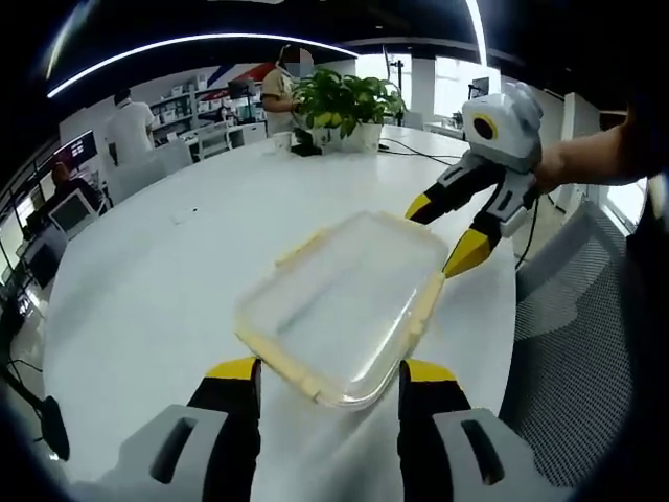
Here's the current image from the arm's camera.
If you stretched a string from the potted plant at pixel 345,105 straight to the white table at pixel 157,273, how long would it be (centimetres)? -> I get 68.7 centimeters.
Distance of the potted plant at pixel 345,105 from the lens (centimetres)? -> It's 58.9 centimeters away.
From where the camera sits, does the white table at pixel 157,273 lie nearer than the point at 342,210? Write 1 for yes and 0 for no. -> 1
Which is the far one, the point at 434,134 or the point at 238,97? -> The point at 238,97 is further.
